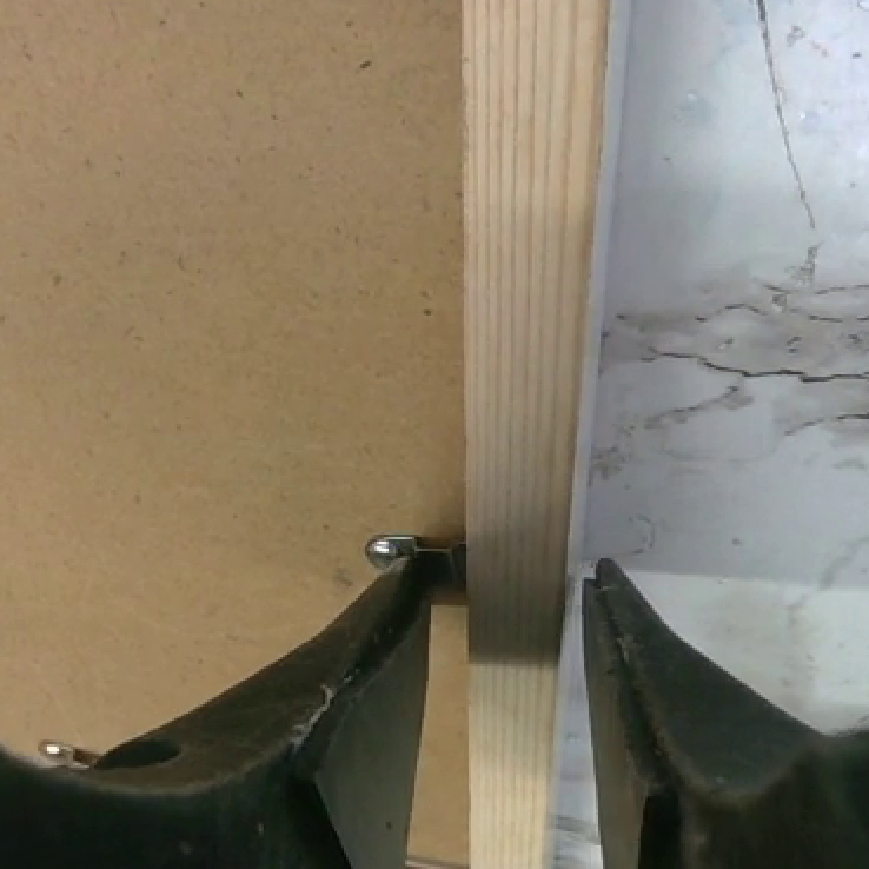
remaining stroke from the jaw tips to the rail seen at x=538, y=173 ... 0.016 m
